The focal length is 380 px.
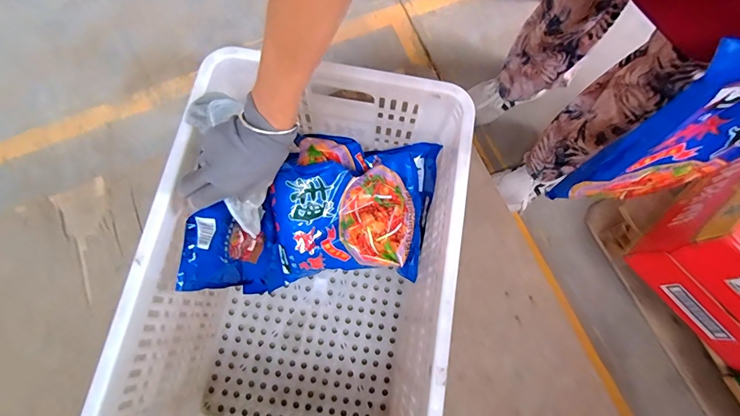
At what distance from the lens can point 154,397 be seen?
0.489 m

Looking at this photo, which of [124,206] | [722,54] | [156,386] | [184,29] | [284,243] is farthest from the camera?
[184,29]

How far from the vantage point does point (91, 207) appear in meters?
0.745

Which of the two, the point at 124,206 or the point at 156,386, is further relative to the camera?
the point at 124,206

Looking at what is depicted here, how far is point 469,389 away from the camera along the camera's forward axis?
2.274 ft

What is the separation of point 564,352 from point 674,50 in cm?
50.2

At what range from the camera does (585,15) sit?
65.3cm

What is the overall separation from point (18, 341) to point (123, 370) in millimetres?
431

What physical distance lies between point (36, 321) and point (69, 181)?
31.6cm

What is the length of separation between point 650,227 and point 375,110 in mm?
589

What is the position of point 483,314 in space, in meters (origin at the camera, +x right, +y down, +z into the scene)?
(0.209, 0.196, 0.707)

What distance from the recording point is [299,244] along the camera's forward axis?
627mm

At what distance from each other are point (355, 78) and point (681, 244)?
0.576m

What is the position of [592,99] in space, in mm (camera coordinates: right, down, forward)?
(437, -212, 752)

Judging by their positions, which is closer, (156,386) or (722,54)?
(722,54)

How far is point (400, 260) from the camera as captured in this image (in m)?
0.611

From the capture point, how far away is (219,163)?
0.420 m

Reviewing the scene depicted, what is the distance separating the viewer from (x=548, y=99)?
939 millimetres

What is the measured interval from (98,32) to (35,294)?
0.708 meters

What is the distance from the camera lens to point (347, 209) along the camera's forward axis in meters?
0.634

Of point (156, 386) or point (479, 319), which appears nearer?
point (156, 386)

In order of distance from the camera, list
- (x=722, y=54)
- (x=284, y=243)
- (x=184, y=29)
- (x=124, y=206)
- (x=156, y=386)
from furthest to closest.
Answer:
1. (x=184, y=29)
2. (x=124, y=206)
3. (x=284, y=243)
4. (x=156, y=386)
5. (x=722, y=54)

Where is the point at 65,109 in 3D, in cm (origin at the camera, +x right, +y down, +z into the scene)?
(-76.9, -24.9, 97.0)
